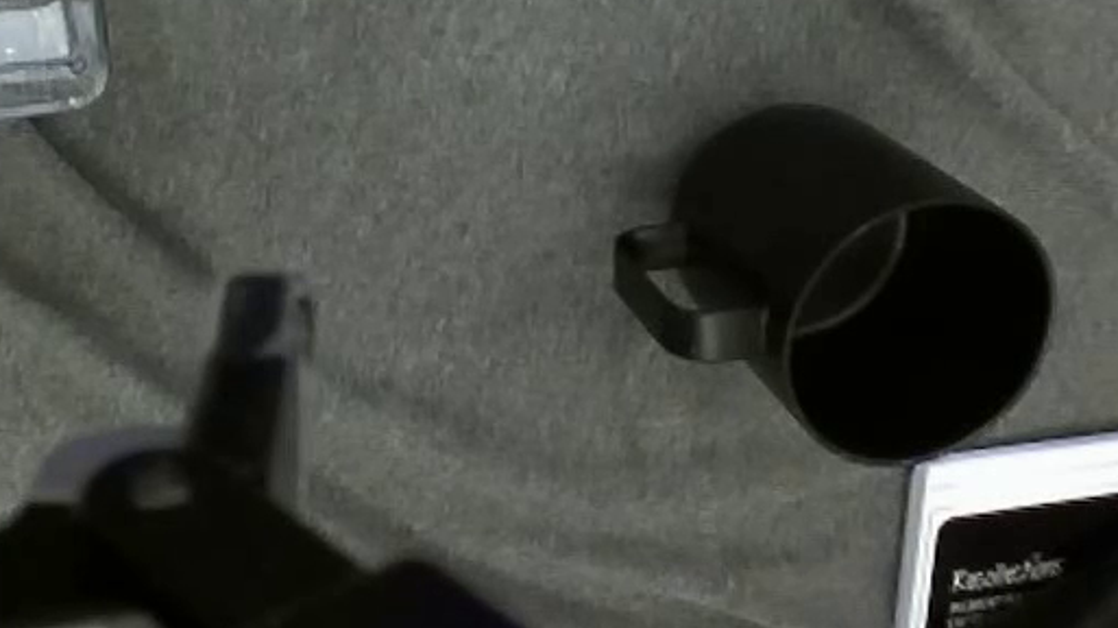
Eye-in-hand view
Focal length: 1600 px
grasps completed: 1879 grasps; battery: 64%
> Depth to the black mug at <807, 219>, please. (Unit: mm)
about 466 millimetres
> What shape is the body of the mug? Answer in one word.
Cylindrical
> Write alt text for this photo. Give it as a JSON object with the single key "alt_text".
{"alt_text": "A dark mug on a grey cloth, with part of a gripper at the lower left and a white-edged item with a black panel at the lower right."}
> how long is the black mug at <807, 219>
(Unit: mm)
about 126 millimetres
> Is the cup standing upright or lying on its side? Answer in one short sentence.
The cup is lying on its side.
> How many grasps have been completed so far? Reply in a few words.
1879 grasps
